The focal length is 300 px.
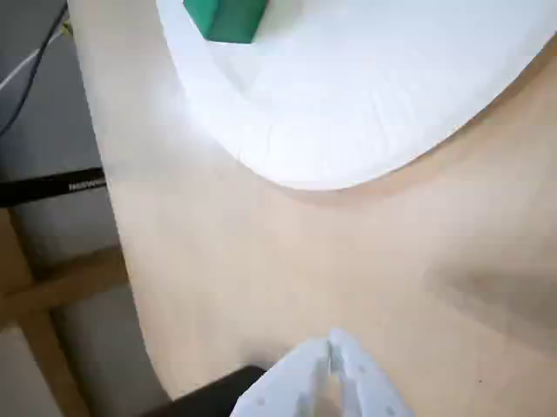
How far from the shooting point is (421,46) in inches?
3.08

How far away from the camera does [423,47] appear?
3.07 inches

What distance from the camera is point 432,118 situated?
8.0 centimetres

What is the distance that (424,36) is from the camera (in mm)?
77

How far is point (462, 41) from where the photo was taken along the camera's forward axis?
0.071 meters

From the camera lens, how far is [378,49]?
8.6cm

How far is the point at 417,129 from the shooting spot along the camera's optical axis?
0.272ft

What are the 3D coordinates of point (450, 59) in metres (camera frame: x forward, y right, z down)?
(0.074, 0.048, -0.042)

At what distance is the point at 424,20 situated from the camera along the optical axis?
76 mm

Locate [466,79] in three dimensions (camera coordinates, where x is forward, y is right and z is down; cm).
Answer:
(7.3, 5.1, -3.6)

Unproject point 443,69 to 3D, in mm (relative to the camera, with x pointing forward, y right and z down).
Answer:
(76, 48, -40)

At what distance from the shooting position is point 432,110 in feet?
0.261
